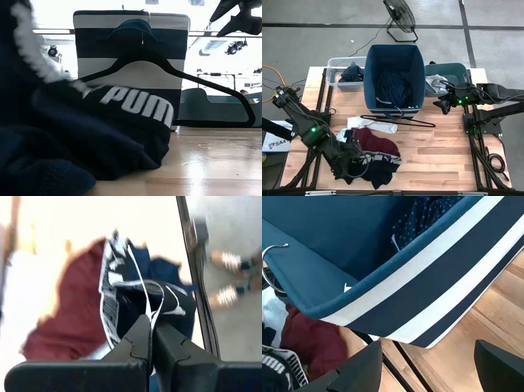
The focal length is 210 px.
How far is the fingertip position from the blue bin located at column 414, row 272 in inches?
Roughly 2.7 in.
